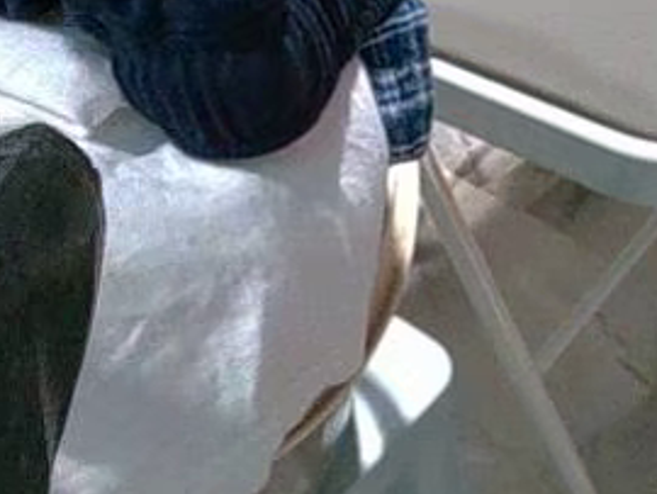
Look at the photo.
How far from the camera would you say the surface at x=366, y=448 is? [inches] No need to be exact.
23 inches
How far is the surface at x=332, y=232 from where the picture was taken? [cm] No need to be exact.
30 centimetres
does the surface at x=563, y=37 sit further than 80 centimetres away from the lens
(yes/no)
no
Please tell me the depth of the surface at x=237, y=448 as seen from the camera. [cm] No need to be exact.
30 centimetres
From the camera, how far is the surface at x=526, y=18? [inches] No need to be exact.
25 inches
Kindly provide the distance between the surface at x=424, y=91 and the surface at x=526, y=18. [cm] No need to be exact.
33 centimetres
